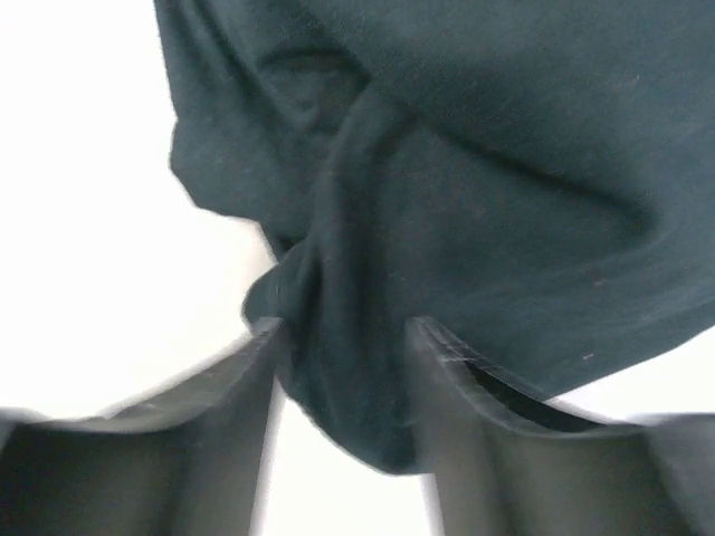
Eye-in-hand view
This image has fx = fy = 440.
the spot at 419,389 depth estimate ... 127 millimeters
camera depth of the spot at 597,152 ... 130 millimeters
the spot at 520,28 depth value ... 117 millimeters
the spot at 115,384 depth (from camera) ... 188 millimeters
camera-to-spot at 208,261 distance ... 176 millimeters
